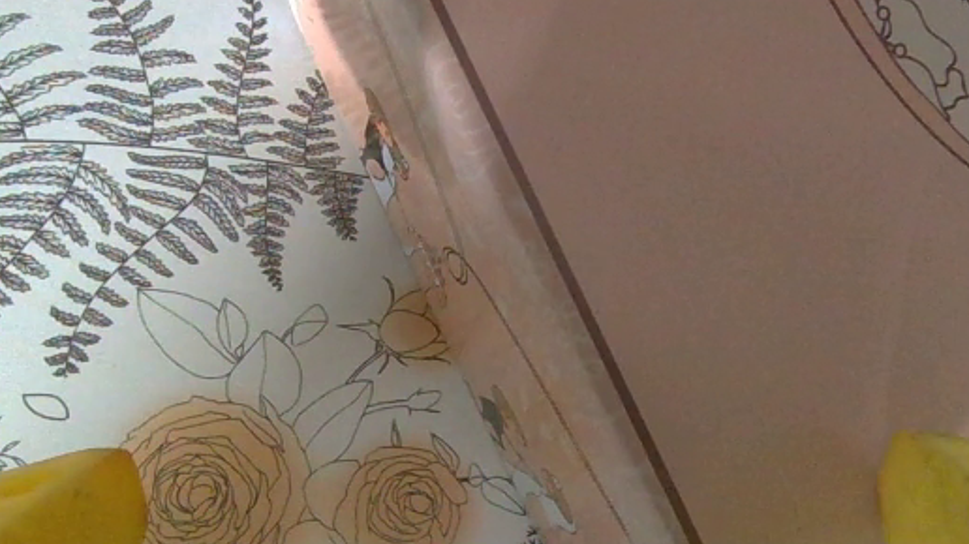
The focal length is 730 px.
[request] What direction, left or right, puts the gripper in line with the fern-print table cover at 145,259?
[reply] left
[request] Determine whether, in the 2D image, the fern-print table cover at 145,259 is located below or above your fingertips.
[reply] above
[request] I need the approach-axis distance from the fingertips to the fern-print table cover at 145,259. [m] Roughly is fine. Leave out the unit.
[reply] 0.07
